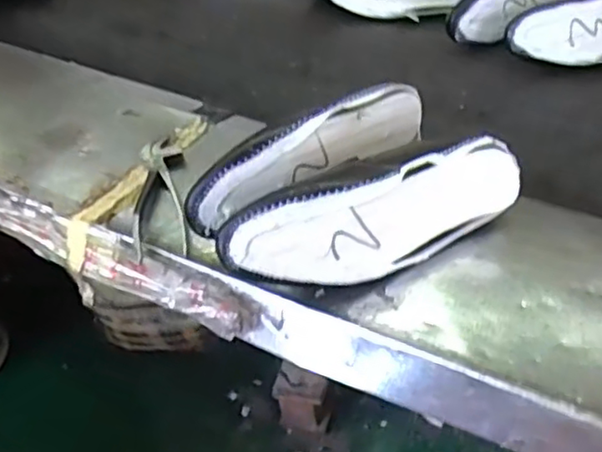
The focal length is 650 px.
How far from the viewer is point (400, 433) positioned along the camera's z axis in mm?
1195

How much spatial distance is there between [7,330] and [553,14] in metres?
1.234

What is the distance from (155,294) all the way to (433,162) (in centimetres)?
29.2

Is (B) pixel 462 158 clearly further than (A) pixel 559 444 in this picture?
Yes

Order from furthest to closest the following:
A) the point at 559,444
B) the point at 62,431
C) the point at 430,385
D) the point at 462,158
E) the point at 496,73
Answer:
the point at 62,431, the point at 496,73, the point at 462,158, the point at 430,385, the point at 559,444

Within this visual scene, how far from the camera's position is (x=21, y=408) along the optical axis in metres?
1.345

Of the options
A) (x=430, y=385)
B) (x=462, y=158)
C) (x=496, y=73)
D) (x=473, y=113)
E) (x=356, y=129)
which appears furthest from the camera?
(x=496, y=73)

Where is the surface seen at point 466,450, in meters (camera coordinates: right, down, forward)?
(0.308, 0.416, 1.145)

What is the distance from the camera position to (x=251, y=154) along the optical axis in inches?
22.53

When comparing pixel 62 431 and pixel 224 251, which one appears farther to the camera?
pixel 62 431

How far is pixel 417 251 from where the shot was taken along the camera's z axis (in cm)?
55.5

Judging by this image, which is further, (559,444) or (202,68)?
(202,68)

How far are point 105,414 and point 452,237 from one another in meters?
0.985

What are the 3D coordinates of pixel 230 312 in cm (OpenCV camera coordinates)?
(-5.9, 7.7, 57.9)

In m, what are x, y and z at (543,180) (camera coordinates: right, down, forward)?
(0.269, -0.051, 0.688)

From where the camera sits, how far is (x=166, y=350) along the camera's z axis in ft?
4.535

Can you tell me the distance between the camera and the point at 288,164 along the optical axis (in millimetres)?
588

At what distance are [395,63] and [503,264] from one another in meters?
0.482

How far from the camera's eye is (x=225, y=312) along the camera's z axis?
0.581 m

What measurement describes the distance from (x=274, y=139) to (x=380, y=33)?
0.526m

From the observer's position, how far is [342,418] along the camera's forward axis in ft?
4.053

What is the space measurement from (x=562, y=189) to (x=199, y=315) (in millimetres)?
403

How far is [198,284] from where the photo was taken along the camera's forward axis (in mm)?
599
